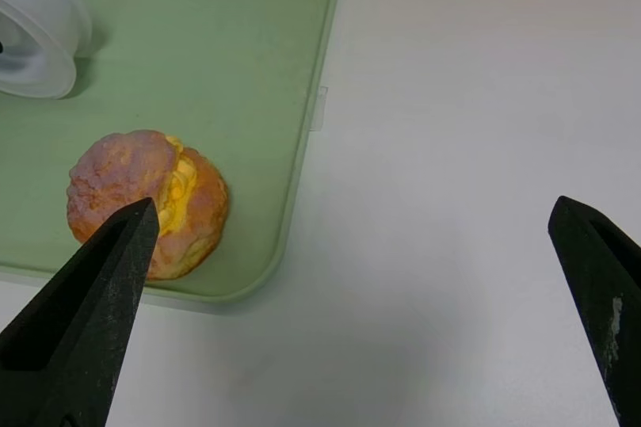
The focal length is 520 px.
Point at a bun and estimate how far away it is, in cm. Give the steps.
Position in the image: (135, 166)
Edge pixels: (77, 162), (219, 239)
Size in pixels = √((219 - 77)² + (239 - 162)²) = 162 px
True size ≈ 7.6 cm
Depth = focal length × true size / size in pixels = 520 × 7.6 / 162 = 24.4 cm
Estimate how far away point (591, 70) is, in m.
0.277
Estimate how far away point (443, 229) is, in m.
0.259
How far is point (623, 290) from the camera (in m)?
0.086
